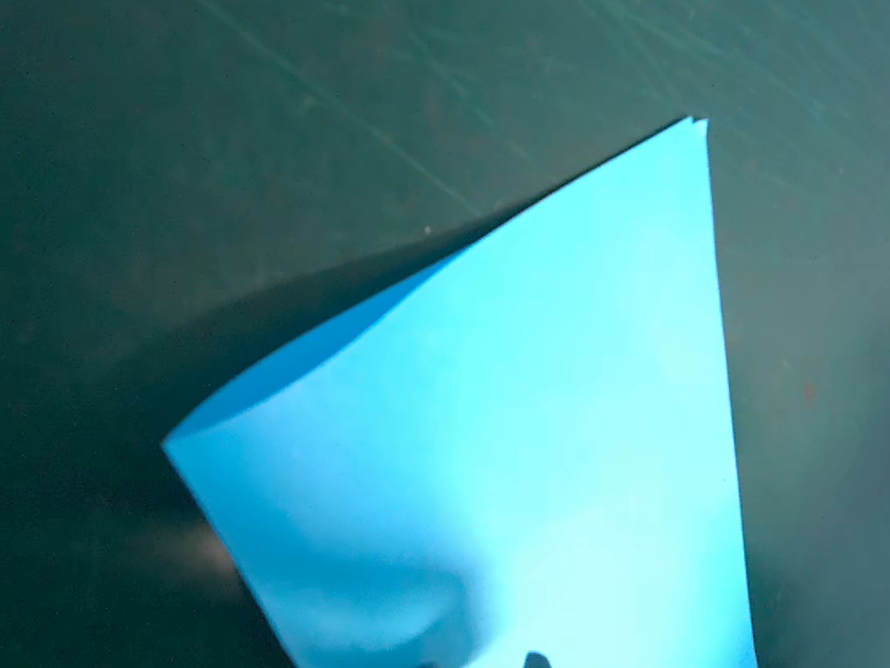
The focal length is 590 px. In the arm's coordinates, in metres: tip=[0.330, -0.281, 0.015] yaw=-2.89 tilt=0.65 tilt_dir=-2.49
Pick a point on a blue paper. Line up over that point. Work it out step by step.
Blue paper: pixel (458, 477)
Spot straight below the gripper: (463, 641)
Offset right in the image ≈ -0.001 m
Offset up in the image ≈ 0.028 m
Image right, in the arm's axes = (cos(yaw), sin(yaw)) = (cos(-2.89), sin(-2.89)) = (-0.969, -0.249)
Image up, in the arm's axes = (-sin(yaw), cos(yaw)) = (0.249, -0.969)
Move = offset right * image right + offset up * image up = -0.001 * (-0.969, -0.249) + 0.028 * (0.249, -0.969) = (0.008, -0.027) m
Target = tip + move = (0.330, -0.281) + (0.008, -0.027) = (0.338, -0.308) m
Distance to move = sqrt(0.008^2 + (-0.027)^2) = 0.028 m
Lined up to begin with (within 0.02 m)? 0.028 >= 0.02, so no
